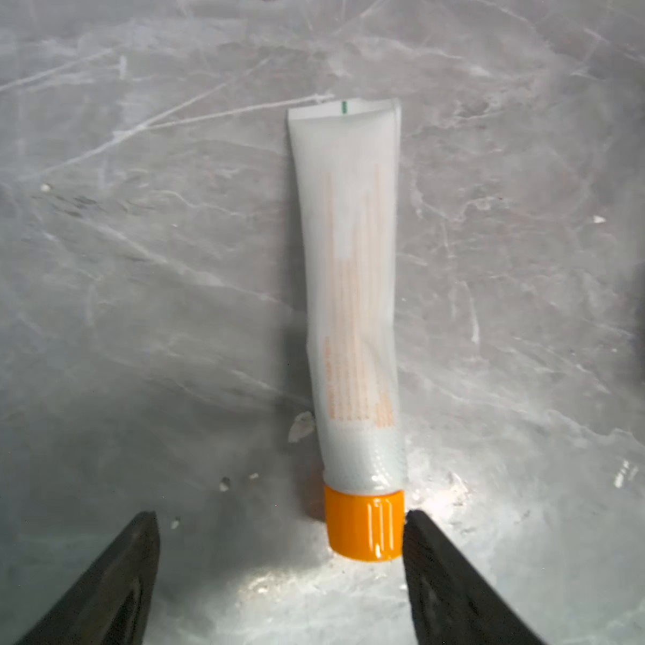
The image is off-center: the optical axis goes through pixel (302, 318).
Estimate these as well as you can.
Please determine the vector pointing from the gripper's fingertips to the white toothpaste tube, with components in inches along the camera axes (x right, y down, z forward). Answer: [0.8, -4.2, 2.2]
